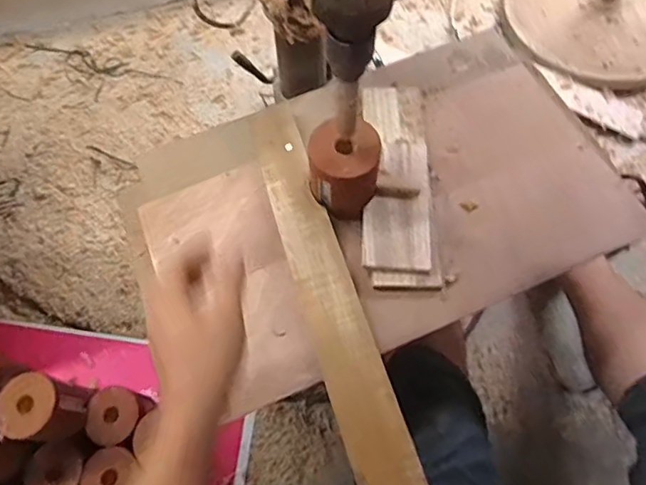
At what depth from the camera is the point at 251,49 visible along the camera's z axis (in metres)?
1.186

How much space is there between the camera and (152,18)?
120.3cm

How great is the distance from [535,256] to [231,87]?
76.5 centimetres

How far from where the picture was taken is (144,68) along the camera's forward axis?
116.0cm

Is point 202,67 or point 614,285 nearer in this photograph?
point 614,285

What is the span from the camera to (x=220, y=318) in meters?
0.393

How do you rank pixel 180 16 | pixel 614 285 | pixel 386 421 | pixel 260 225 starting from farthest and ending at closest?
pixel 180 16, pixel 614 285, pixel 260 225, pixel 386 421

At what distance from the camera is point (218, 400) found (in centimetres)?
38.1

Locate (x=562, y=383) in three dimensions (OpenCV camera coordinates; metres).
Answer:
(0.375, 0.216, 0.903)

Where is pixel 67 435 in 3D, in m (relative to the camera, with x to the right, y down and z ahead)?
(-0.369, 0.271, 0.786)

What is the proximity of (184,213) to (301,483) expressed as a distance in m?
0.455

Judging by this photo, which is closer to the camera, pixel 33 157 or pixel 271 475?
pixel 271 475

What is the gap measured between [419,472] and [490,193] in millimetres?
316

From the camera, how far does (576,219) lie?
632 millimetres

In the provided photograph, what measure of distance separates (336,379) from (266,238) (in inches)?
7.14

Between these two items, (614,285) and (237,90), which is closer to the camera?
(614,285)

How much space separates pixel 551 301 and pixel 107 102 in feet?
3.133

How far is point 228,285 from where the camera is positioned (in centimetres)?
40.9

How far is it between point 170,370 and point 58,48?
3.518ft

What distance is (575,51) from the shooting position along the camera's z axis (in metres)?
1.105

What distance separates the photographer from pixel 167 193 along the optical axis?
66.0cm

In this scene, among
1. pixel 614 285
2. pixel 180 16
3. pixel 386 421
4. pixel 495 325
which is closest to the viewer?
pixel 386 421

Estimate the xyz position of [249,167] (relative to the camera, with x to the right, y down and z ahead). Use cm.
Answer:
(-9.5, -9.9, 66.9)
